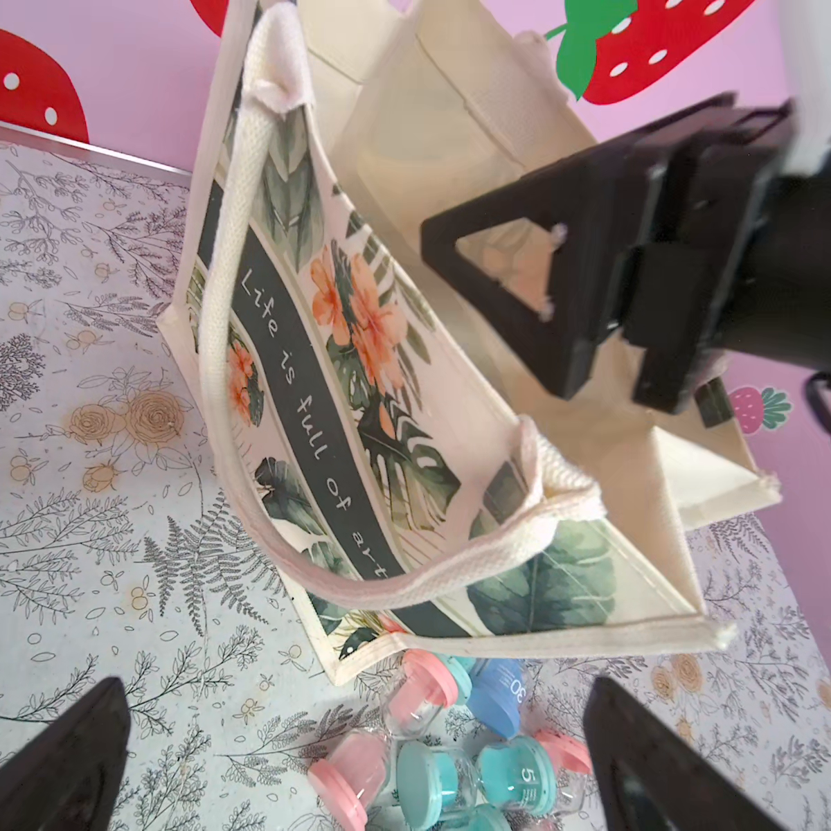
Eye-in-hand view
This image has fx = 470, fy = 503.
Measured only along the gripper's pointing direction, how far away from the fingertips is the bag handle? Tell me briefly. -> 5.4 in from the fingertips.
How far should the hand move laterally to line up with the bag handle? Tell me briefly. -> Close to 1.2 in left.
